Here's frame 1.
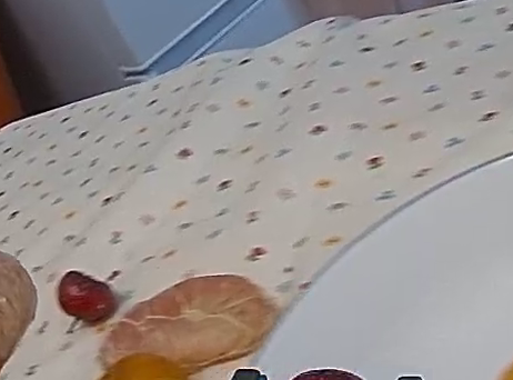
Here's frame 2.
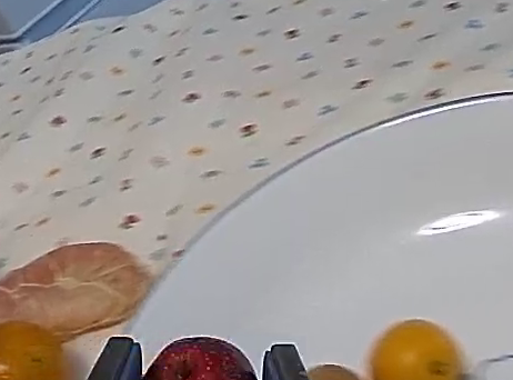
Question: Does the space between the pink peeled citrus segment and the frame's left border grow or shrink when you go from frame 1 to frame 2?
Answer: Shrink.

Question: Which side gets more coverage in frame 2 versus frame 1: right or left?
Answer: Right.

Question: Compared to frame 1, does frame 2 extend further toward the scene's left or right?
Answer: Right.

